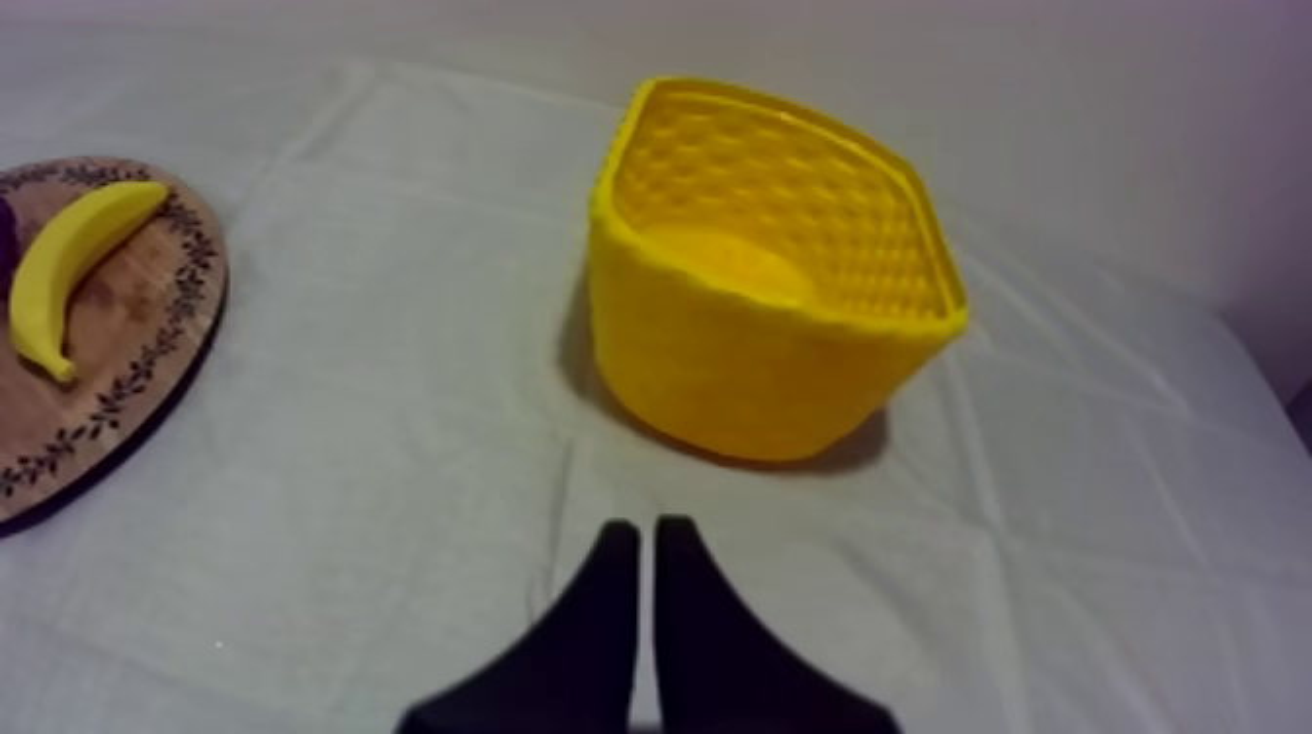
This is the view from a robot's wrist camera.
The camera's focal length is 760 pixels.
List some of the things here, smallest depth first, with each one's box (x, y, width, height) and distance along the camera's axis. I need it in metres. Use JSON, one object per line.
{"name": "yellow toy banana", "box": [10, 182, 158, 201], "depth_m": 0.312}
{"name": "round wooden board", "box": [0, 158, 226, 377], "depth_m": 0.314}
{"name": "yellow basket", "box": [590, 78, 378, 383], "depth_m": 0.489}

